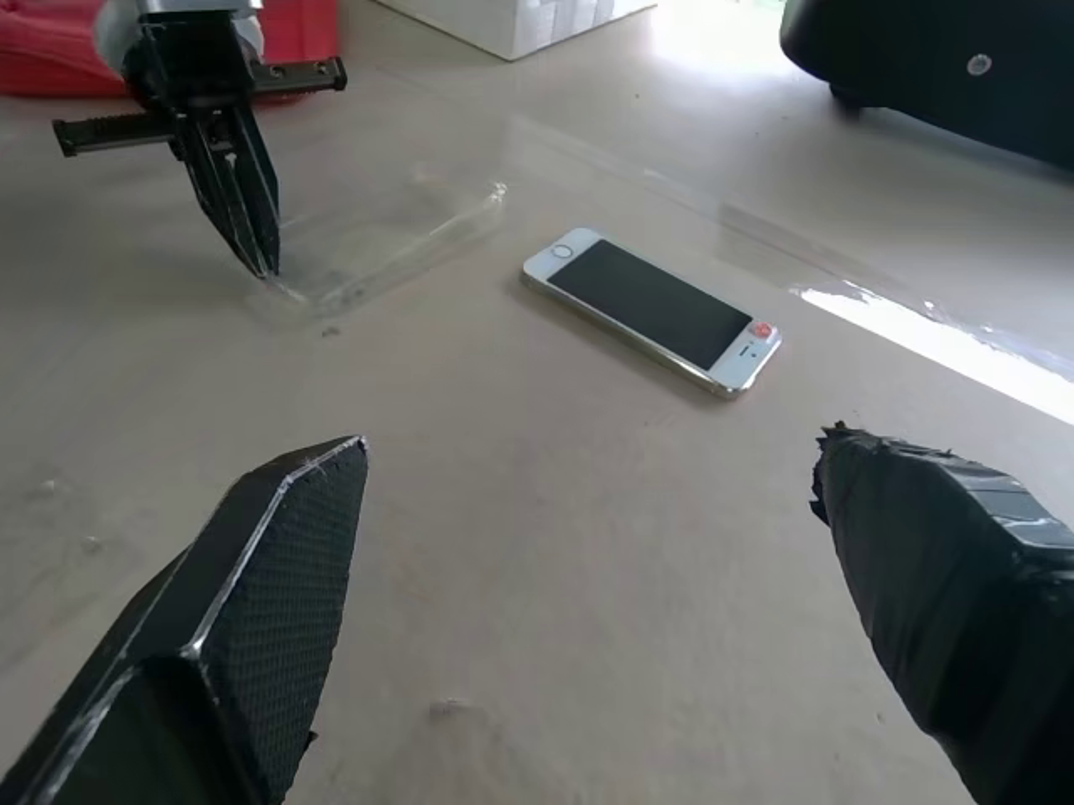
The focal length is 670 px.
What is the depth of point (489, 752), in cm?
18.0
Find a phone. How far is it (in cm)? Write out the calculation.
Pixel: (655, 309)
Opposite edges: (539, 251), (761, 369)
Span in the image = sqrt((761 - 539)^2 + (369 - 251)^2) = 251 px
Real span: about 11.7 cm
Depth = focal length * real span / span in the image = 670 * 11.7 / 251 = 31.2 cm
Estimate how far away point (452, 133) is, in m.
0.40
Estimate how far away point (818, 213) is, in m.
0.37
